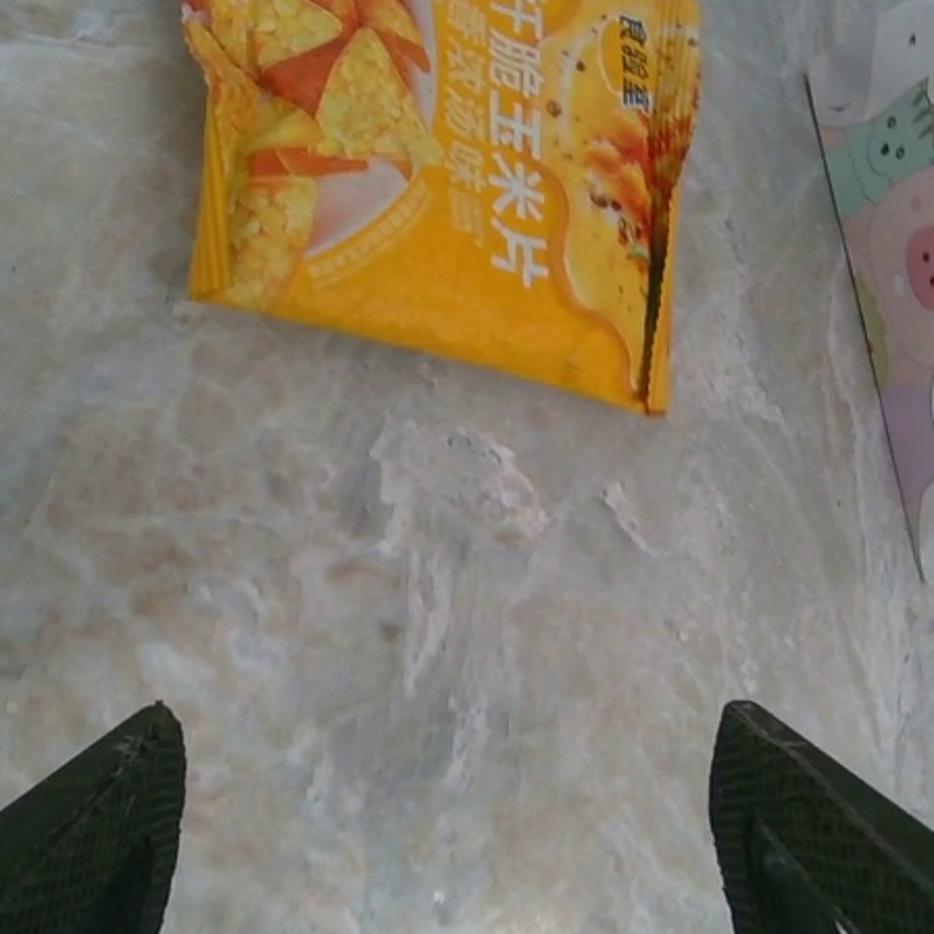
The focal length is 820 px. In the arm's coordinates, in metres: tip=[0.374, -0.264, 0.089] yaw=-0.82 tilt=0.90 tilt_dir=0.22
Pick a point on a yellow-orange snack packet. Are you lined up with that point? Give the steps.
Yellow-orange snack packet: at (447, 144)
Where the gripper would land if it went straight down: (228, 723)
Error right in the image ≈ 0.036 m
Error up in the image ≈ 0.132 m
Image right, in the arm's axes = (cos(yaw), sin(yaw)) = (cos(-0.82), sin(-0.82)) = (0.682, -0.731)
Image up, in the arm's axes = (-sin(yaw), cos(yaw)) = (0.731, 0.682)
Move = error right * image right + error up * image up = 0.036 * (0.682, -0.731) + 0.132 * (0.731, 0.682) = (0.121, 0.064) m
New position = tip + move = (0.374, -0.264) + (0.121, 0.064) = (0.495, -0.200) m
Distance to move = sqrt(0.121^2 + 0.064^2) = 0.137 m
Lined up (within 0.02 m)? 0.137 >= 0.02, so no
